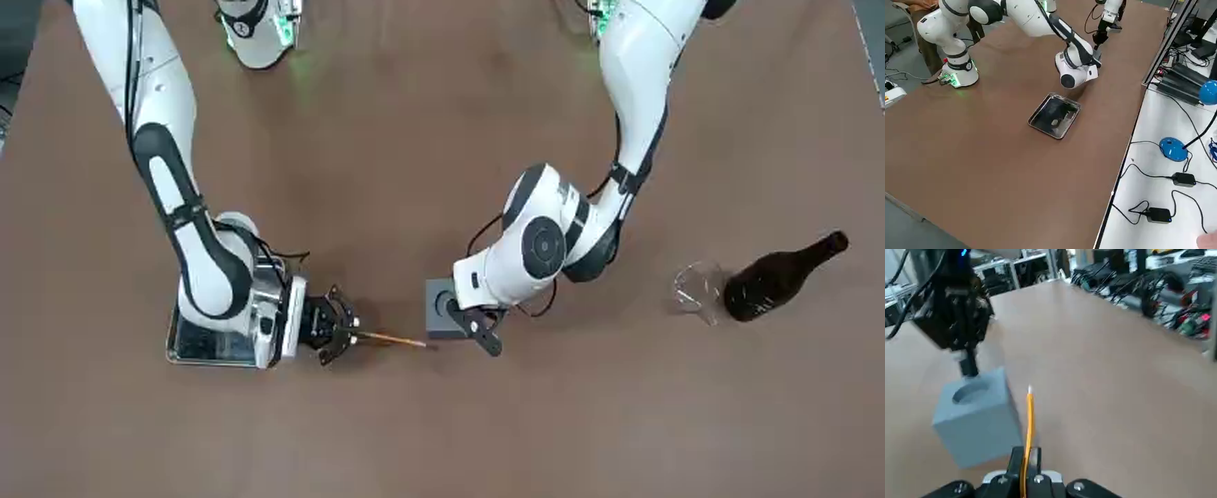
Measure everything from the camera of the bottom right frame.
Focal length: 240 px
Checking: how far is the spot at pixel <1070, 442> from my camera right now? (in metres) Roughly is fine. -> ~0.31 m
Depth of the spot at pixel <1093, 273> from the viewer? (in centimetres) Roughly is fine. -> ~104 cm
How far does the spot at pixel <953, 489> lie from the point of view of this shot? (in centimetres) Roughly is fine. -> ~10 cm
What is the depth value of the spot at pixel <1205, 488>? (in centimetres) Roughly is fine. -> ~23 cm
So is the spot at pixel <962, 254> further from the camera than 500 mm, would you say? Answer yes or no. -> no
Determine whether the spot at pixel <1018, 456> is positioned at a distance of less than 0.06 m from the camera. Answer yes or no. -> no
